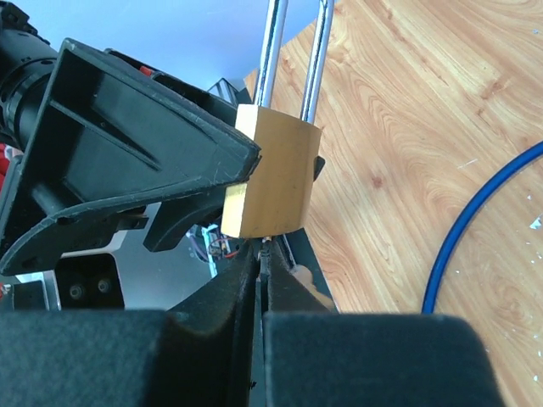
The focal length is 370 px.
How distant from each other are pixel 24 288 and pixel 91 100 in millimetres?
118

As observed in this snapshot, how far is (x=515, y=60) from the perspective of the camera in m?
0.416

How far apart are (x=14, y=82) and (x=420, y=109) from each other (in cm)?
42.9

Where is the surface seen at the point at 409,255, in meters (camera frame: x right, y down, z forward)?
(0.156, 0.059, 0.410)

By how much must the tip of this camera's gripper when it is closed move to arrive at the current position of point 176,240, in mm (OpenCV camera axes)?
(-56, 4, 80)

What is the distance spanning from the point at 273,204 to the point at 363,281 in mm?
330

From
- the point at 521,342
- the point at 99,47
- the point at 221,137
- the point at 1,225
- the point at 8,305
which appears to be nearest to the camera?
the point at 221,137

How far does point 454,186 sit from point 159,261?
486 millimetres

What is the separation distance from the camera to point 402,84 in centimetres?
49.1

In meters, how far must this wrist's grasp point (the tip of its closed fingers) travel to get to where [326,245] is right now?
0.336

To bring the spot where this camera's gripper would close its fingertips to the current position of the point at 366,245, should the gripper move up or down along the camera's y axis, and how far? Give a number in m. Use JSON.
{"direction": "down", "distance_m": 0.032}

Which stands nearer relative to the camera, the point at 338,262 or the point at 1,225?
the point at 1,225

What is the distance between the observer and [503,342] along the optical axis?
335 mm

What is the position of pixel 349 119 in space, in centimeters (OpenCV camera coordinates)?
(11.3, -12.0, 52.1)

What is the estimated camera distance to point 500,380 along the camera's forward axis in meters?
0.327

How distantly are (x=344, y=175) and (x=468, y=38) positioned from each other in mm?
234

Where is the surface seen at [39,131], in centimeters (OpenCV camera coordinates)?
(-8.7, -2.7, 13.7)

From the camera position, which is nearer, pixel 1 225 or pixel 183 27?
pixel 1 225

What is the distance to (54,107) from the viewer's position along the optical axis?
0.134m

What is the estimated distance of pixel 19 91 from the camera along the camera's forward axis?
0.604 ft

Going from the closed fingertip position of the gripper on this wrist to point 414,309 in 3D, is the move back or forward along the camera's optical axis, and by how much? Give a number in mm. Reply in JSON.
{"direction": "forward", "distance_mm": 239}

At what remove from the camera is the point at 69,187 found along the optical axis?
0.151 meters

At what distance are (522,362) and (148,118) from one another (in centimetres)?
37.4

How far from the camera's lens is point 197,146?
4.81 inches

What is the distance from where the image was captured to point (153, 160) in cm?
13.1

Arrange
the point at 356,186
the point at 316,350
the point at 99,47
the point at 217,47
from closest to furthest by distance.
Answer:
1. the point at 316,350
2. the point at 356,186
3. the point at 99,47
4. the point at 217,47

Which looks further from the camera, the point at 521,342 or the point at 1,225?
the point at 521,342
